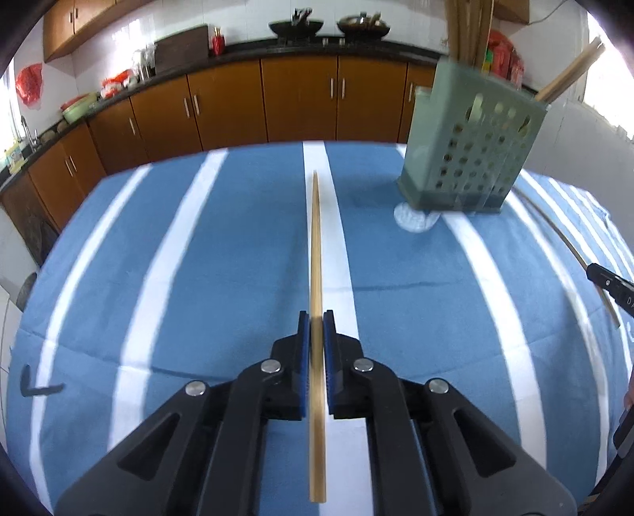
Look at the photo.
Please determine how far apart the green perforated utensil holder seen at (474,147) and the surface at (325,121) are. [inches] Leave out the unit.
46.2
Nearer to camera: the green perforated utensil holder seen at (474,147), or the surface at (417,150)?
green perforated utensil holder seen at (474,147)
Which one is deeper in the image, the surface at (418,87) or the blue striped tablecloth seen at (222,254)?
surface at (418,87)
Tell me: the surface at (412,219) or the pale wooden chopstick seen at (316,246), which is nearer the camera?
pale wooden chopstick seen at (316,246)
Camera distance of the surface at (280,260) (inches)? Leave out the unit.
6.8
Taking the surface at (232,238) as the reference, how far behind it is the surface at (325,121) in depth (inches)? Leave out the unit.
37.7
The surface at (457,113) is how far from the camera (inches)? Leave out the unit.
5.3
